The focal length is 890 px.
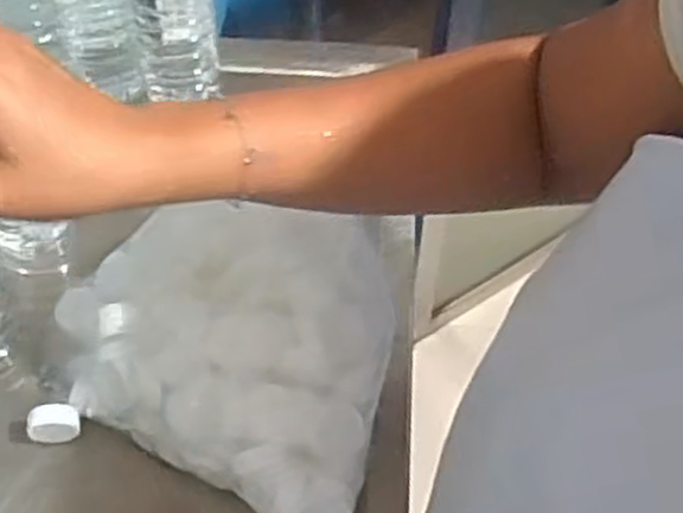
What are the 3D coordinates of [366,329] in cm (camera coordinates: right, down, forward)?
(1.4, 4.1, 50.8)

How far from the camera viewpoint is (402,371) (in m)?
0.56

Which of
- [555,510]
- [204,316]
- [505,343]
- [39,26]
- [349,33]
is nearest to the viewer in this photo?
[555,510]

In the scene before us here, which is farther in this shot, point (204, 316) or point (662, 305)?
point (204, 316)

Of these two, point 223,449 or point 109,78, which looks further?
point 109,78

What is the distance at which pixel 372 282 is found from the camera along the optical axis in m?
0.52

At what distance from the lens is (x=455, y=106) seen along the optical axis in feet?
1.44

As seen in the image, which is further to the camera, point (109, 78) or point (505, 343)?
point (109, 78)

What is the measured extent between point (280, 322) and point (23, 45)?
21.5 cm

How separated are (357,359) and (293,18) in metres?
1.67

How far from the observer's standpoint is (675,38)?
0.34 m

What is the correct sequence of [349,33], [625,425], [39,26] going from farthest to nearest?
1. [349,33]
2. [39,26]
3. [625,425]

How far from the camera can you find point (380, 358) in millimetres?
510

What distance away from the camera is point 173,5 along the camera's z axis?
2.175ft

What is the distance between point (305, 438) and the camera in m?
0.49

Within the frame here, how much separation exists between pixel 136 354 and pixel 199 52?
0.882 ft

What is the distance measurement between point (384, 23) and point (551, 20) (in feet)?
1.89

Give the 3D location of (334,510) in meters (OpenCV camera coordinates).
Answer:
(-0.004, 0.136, 0.480)

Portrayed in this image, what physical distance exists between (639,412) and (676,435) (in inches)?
0.79

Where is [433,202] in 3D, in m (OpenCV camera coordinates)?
(0.047, -0.028, 0.461)

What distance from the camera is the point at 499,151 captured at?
1.496 feet

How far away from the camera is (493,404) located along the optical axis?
0.36 meters

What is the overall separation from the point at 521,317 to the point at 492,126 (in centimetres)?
12.5
